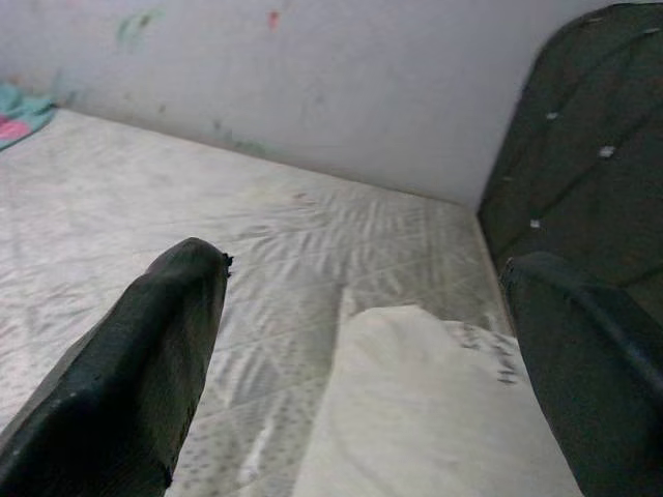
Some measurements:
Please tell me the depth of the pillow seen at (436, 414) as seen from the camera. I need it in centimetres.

That's 42.2 cm.

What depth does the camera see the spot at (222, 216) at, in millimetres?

That's 955 mm.

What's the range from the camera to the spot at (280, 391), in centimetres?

The spot at (280, 391) sits about 58.7 cm away.

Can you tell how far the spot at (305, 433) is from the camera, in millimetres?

544 mm or so.

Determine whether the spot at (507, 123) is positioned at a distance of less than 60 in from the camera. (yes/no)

Yes.

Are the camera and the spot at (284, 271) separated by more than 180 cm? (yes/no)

No.

